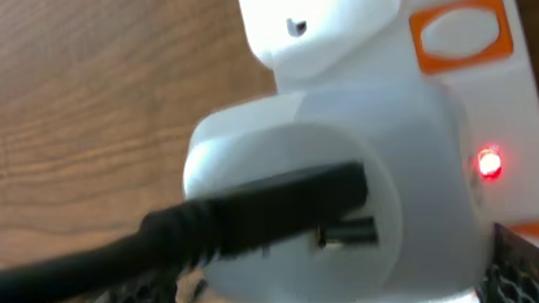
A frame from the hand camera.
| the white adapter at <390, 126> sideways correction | right: 15 mm |
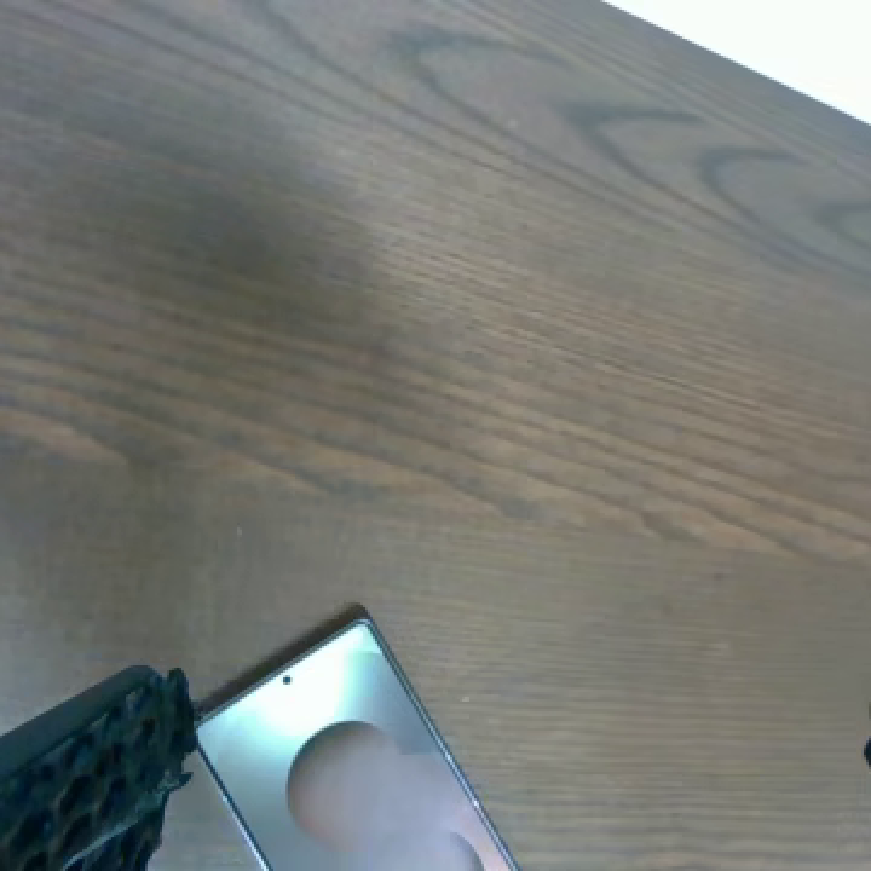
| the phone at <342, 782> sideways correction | left: 75 mm |
